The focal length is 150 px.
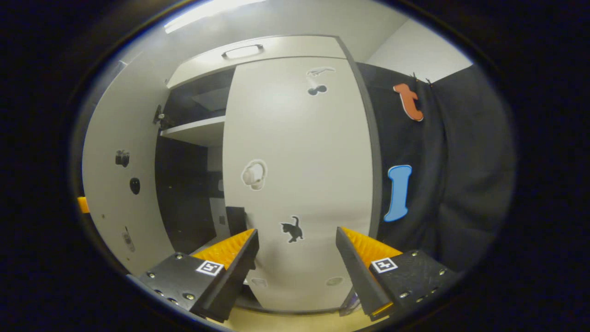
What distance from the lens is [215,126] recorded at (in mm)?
291

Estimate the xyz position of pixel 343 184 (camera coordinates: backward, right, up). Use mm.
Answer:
(-231, 77, -28)

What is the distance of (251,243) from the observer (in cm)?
12.3

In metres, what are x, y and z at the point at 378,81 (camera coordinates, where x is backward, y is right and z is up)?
(-0.574, 0.447, 0.539)

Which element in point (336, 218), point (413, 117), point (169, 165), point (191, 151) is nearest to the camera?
point (336, 218)

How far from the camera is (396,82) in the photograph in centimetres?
57.2

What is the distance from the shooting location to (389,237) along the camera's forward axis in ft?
1.932

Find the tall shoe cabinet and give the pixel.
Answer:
[258,48]

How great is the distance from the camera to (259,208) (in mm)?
235

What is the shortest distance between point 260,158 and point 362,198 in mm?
187

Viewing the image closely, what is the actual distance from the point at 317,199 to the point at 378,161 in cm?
13.1

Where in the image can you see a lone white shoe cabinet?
(295, 51)

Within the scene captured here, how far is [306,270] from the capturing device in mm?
231

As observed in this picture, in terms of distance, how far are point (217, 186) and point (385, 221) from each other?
787mm

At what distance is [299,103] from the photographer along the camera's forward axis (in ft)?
0.773

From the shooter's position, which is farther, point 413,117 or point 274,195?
point 413,117

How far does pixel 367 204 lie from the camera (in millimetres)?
229

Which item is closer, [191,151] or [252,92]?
[252,92]

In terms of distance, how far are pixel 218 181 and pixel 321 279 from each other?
52.7 centimetres
